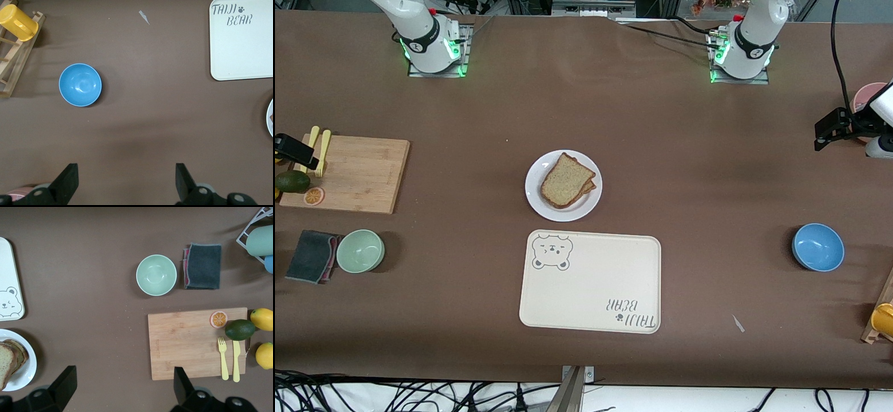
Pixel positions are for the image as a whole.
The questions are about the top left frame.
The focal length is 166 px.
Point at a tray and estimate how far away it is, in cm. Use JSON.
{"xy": [239, 64], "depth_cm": 55.1}
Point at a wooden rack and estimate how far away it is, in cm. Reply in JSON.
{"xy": [13, 64], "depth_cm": 55.2}
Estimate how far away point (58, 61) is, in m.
0.555
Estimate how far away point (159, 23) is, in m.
0.541
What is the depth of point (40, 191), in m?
0.105
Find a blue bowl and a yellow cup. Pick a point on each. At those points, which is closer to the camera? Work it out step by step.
Blue bowl: pixel (80, 84), depth ≈ 55.0 cm
Yellow cup: pixel (17, 22), depth ≈ 44.9 cm
Compare the depths: 44.9 < 55.0
Closer: yellow cup
